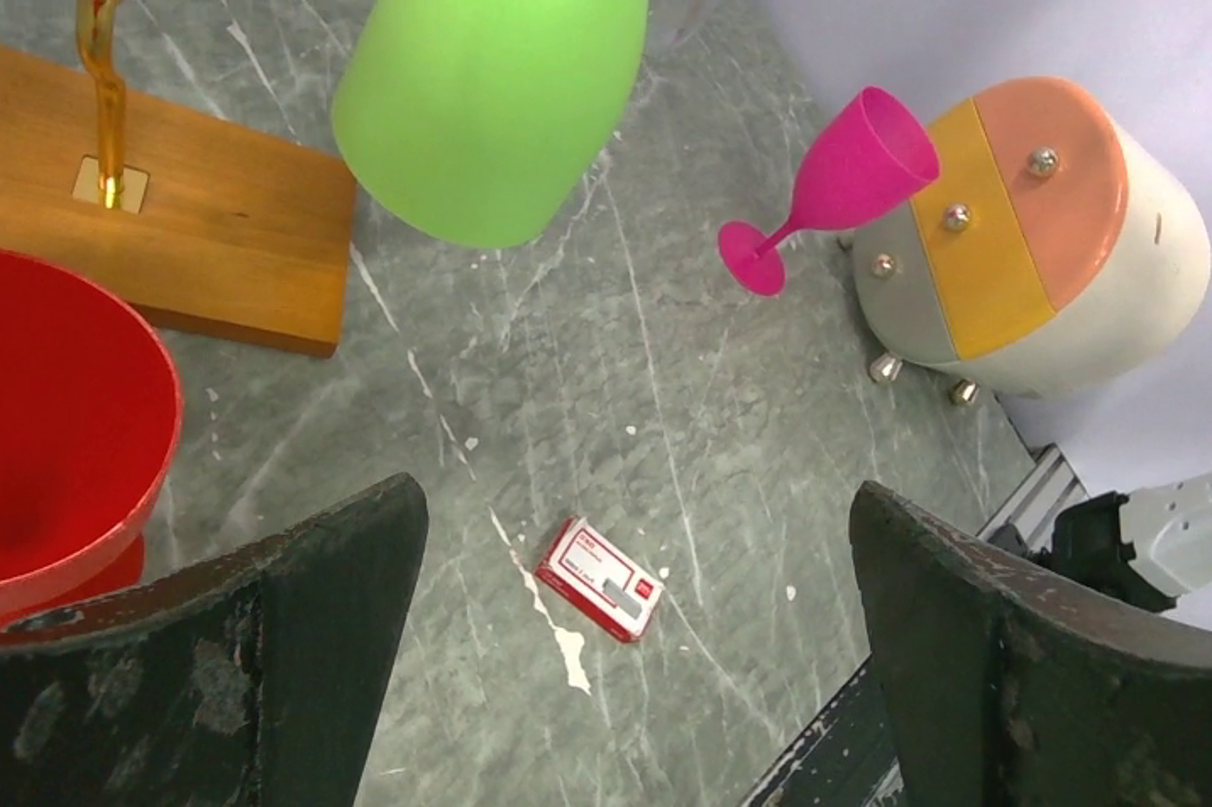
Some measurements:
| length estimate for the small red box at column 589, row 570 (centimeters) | 7.0 |
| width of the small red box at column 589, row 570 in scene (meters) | 0.039 |
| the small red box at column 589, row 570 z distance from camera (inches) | 16.0 |
